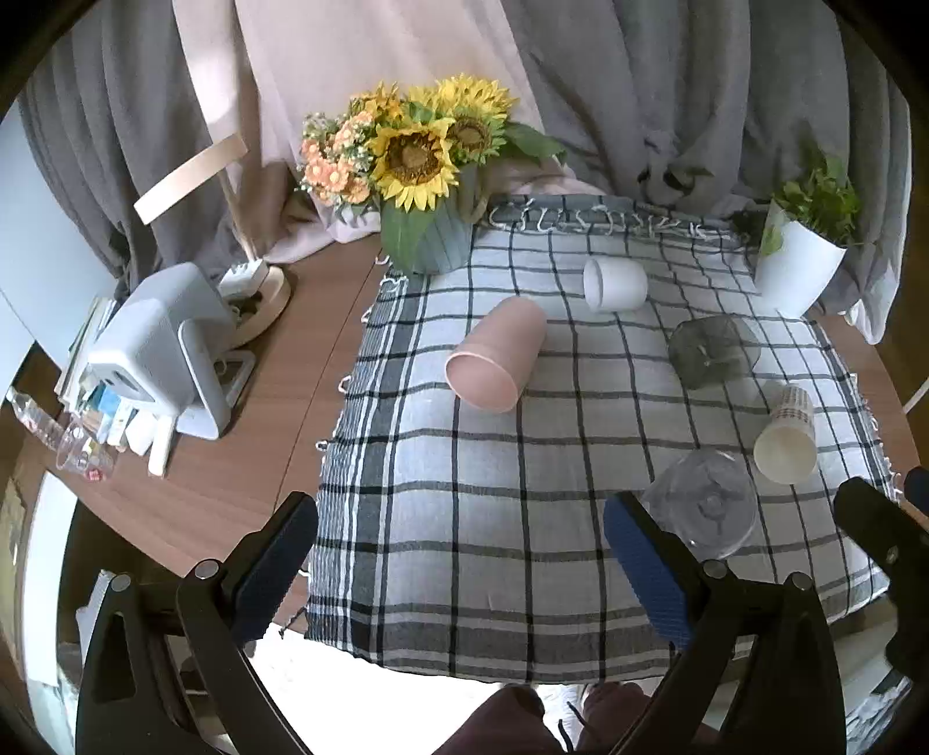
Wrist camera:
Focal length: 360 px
**What's the real length of the pink cup near x=498, y=355, longest dimension? Give it in cm. Just the number.**
11.7

**Camera distance of the pink cup near x=498, y=355? Give it in cm. Just the number.**
28.9

**Between the pink cup near x=498, y=355 and the checked cloth near x=459, y=554, how far is it? Give it in cm. Just the number.**
16.5

**What does the pink cup near x=498, y=355 measure across? Give it in cm. Just the number.**
6.5

